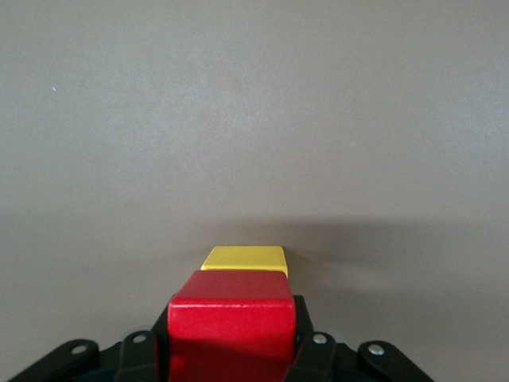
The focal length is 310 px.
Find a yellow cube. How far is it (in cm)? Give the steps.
Location: (244, 259)
Opposite edges: (209, 255), (285, 262)
Size in pixels = √((285 − 209)² + (262 − 255)²) = 76 px
Real size ≈ 4.9 cm
Distance = focal length × real size ÷ size in pixels = 310 × 4.9 ÷ 76 = 20.0 cm
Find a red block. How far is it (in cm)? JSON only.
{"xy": [231, 326], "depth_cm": 11.6}
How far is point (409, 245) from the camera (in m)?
0.220
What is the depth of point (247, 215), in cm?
22.1
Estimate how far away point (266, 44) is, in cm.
21.0
